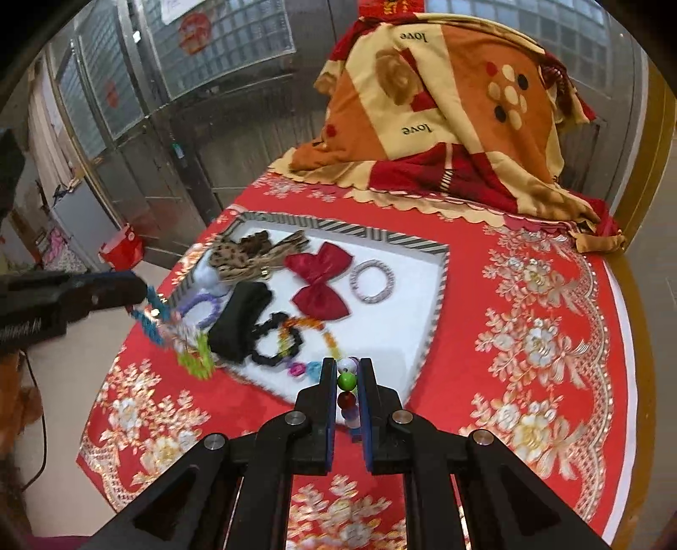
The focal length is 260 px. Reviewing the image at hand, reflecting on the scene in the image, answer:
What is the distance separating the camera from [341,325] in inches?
11.33

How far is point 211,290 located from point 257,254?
85 mm

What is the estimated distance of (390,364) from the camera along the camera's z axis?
254 millimetres

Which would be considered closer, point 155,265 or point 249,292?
point 249,292

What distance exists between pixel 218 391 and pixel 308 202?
349 mm

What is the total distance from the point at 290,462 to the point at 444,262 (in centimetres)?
27.2

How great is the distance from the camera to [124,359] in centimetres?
29.1

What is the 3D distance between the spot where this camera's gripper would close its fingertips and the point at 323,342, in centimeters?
15.2

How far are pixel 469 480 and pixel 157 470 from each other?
13.12 inches

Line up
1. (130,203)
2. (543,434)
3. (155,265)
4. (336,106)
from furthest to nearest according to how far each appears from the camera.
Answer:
(155,265)
(130,203)
(336,106)
(543,434)

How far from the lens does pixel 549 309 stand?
0.261 metres

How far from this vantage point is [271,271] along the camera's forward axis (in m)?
0.346

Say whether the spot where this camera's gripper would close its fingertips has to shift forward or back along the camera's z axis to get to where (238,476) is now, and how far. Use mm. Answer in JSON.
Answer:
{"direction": "back", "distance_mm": 66}

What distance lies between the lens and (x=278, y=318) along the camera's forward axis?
29.0cm

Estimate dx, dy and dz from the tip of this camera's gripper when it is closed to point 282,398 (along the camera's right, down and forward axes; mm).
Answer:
(-61, 64, 120)

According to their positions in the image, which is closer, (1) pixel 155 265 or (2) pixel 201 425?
(2) pixel 201 425

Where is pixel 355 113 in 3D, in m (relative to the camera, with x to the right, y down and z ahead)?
(0.029, -0.381, 0.433)

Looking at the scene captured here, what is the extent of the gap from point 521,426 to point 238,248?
15.35 inches

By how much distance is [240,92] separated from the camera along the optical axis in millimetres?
611

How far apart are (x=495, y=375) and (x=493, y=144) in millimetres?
397

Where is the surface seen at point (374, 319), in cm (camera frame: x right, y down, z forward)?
(3.6, 2.1, 28.7)

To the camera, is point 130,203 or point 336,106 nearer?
point 336,106

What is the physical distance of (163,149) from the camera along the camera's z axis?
32.41 inches

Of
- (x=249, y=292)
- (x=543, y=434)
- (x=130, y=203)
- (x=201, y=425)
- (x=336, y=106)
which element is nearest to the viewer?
(x=543, y=434)

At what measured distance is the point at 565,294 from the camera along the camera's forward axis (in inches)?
10.47

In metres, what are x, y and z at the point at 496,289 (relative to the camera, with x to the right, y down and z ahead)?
(0.197, -0.013, 0.291)

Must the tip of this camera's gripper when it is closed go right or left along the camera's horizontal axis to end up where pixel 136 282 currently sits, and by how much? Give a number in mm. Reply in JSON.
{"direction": "left", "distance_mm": 125}
